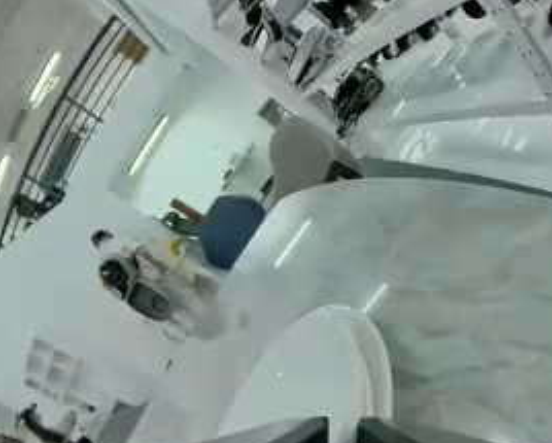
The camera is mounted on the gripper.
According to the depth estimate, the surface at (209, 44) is two hundred thirty-eight centimetres from the camera.
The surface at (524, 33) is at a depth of fifty-one centimetres.
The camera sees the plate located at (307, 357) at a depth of eighteen centimetres.
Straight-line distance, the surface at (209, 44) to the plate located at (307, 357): two hundred seventy-one centimetres.
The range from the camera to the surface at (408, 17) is seventy-five centimetres.
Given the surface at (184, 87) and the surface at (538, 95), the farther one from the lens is the surface at (184, 87).
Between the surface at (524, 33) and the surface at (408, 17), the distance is thirty-three centimetres.
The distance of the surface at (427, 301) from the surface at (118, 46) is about six hundred seven centimetres.
